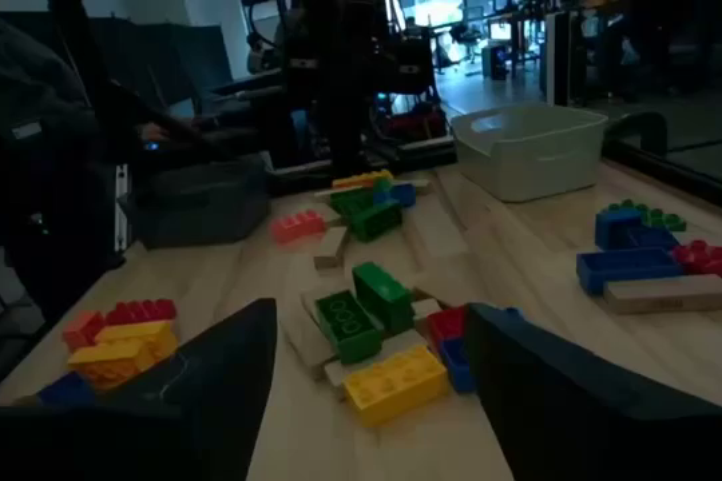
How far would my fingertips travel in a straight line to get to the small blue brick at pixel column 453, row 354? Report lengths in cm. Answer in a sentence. The Euclidean distance from the gripper fingertips to the small blue brick at pixel column 453, row 354 is 20.4 cm.
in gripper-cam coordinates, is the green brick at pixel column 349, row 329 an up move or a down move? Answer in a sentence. In the camera picture, the vertical way to aim at the green brick at pixel column 349, row 329 is down.
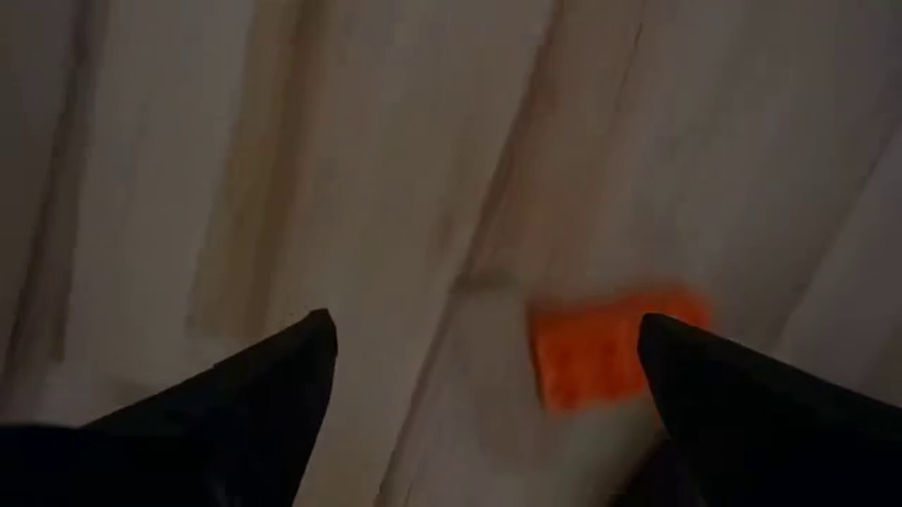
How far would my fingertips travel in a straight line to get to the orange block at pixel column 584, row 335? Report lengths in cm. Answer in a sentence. The Euclidean distance from the gripper fingertips to the orange block at pixel column 584, row 335 is 7.1 cm.
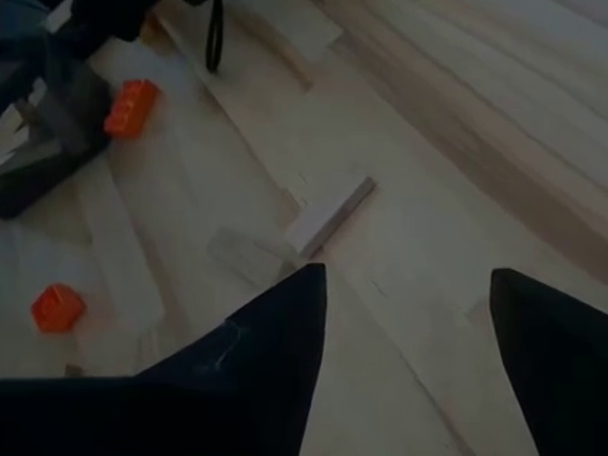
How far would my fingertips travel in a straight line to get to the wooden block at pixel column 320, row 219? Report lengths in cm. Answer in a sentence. The Euclidean distance from the gripper fingertips to the wooden block at pixel column 320, row 219 is 24.0 cm.
